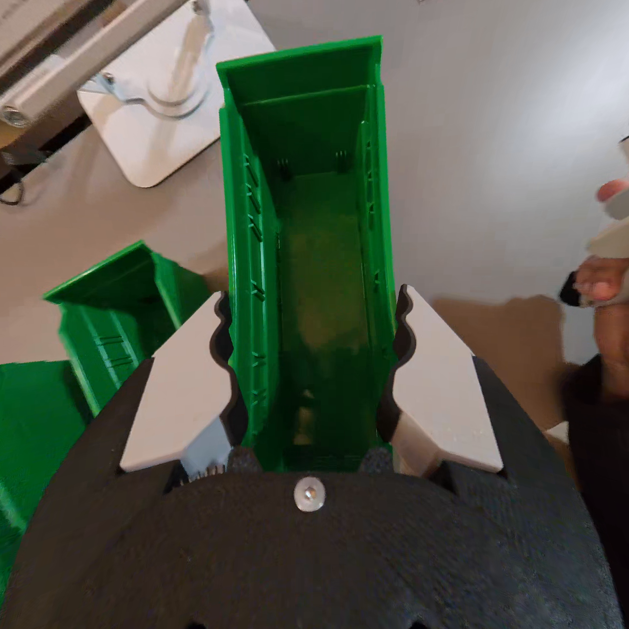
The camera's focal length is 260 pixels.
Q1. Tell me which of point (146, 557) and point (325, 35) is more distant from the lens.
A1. point (325, 35)

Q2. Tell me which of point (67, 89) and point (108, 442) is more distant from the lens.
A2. point (67, 89)

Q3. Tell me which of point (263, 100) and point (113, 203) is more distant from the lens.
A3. point (113, 203)

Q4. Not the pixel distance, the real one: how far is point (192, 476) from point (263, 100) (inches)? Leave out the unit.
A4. 9.1

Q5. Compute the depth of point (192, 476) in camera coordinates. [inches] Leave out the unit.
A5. 2.5

